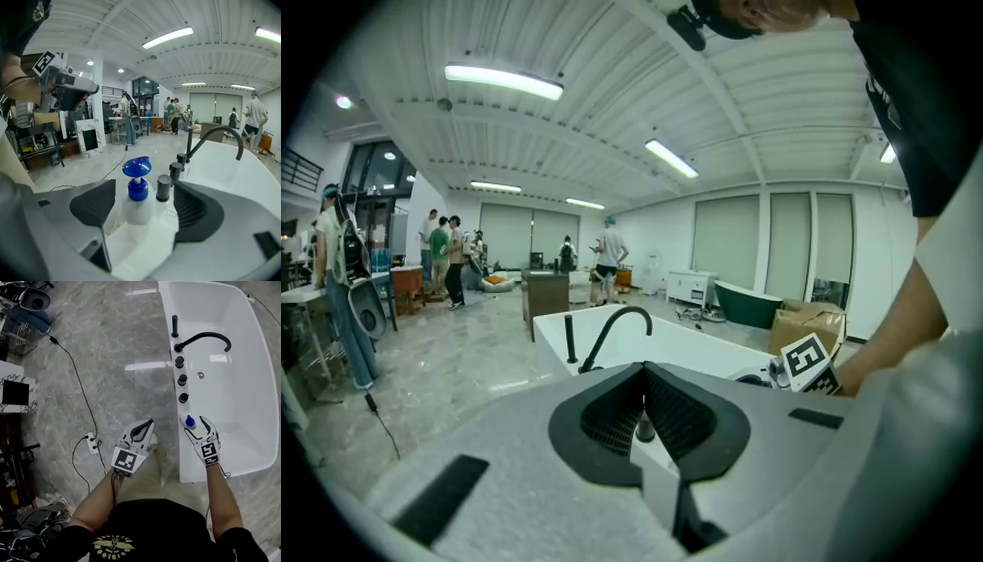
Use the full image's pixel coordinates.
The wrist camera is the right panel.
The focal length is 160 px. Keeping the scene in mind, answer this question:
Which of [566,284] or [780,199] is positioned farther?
[780,199]

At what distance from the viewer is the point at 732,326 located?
8.270ft

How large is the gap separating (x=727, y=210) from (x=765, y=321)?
7.986 feet

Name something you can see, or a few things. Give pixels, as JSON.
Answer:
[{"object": "tub", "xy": [609, 330]}]

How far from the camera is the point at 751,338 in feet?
6.864

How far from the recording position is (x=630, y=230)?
5.267m

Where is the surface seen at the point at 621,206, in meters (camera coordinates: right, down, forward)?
(-0.529, -2.462, 5.225)

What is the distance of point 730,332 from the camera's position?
2323 mm

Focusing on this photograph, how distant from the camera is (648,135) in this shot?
2.029 m

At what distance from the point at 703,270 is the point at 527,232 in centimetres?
514.9

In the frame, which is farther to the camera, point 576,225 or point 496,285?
point 576,225

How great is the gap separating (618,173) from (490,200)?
12.663ft

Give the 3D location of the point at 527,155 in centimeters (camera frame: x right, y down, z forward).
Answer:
(-210.8, -240.9, 238.2)

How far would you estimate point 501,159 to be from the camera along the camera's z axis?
92.06 inches

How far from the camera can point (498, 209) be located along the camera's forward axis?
12.541ft

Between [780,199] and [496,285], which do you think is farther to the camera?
[496,285]

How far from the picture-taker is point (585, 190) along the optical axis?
13.851 feet

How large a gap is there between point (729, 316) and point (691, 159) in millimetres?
2937
